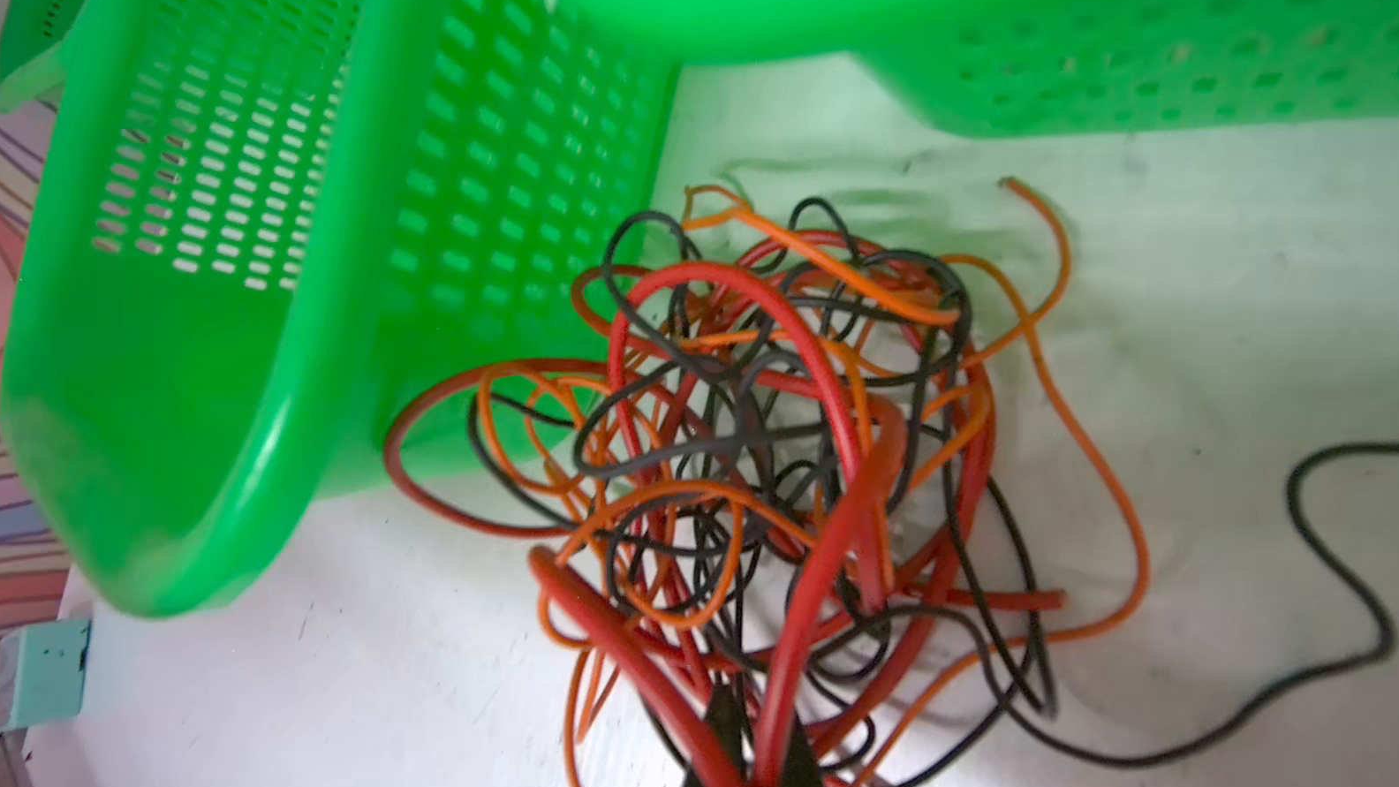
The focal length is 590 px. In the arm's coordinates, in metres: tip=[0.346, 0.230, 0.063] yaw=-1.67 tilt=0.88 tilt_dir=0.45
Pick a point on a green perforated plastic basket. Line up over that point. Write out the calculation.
Green perforated plastic basket: at (354, 146)
Spot straight below the gripper: (838, 664)
Gap right in the picture ~ -0.038 m
Gap up in the picture ~ 0.081 m
Picture right, in the arm's axes = (cos(yaw), sin(yaw)) = (cos(-1.67), sin(-1.67)) = (-0.099, -0.995)
Picture up, in the arm's axes = (-sin(yaw), cos(yaw)) = (0.995, -0.099)
Move = gap right * picture right + gap up * picture up = -0.038 * (-0.099, -0.995) + 0.081 * (0.995, -0.099) = (0.084, 0.030) m
New position = tip + move = (0.346, 0.230) + (0.084, 0.030) = (0.430, 0.260) m
Distance to move = sqrt(0.084**2 + 0.030**2) = 0.089 m
Lined up already (within 0.02 m)? 0.089 >= 0.02, so no
